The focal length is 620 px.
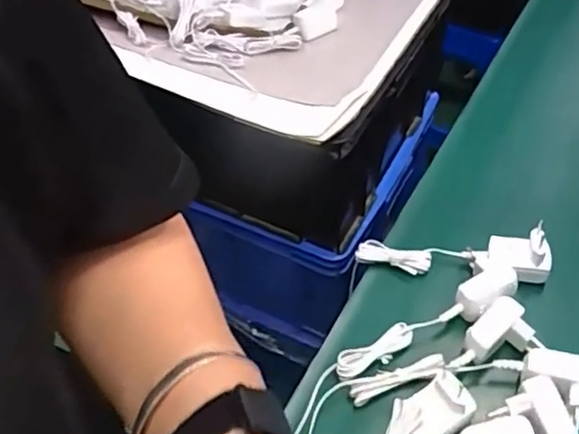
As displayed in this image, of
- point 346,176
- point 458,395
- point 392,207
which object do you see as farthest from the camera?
point 392,207

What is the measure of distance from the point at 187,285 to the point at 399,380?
10.66 inches

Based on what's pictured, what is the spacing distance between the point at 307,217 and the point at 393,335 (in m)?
0.33

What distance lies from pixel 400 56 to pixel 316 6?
189mm

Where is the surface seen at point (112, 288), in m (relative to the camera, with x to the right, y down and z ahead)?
(-0.090, 0.036, 0.345)

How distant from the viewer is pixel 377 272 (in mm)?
642

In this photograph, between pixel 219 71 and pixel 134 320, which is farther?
pixel 219 71

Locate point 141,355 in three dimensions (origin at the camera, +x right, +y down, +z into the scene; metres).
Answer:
(-0.072, 0.068, 0.335)

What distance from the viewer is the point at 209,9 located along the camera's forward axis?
87.3 cm

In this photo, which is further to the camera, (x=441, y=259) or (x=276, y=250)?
(x=276, y=250)

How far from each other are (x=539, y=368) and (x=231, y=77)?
0.51 metres

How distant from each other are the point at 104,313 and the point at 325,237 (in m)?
0.56

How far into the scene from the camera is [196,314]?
1.150 feet

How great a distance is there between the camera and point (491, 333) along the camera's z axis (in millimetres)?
552

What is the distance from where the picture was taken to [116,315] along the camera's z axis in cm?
34.0

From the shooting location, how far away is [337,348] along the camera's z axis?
22.92 inches

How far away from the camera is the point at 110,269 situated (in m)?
0.35

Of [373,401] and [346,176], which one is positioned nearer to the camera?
[373,401]

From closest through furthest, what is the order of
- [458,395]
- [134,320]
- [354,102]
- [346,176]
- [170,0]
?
[134,320]
[458,395]
[354,102]
[346,176]
[170,0]

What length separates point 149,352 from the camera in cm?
33.6

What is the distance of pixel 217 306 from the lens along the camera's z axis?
356 millimetres

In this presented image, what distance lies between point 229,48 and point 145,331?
60.2 centimetres

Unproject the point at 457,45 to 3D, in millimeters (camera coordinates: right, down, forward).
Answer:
(443, -451, 1558)
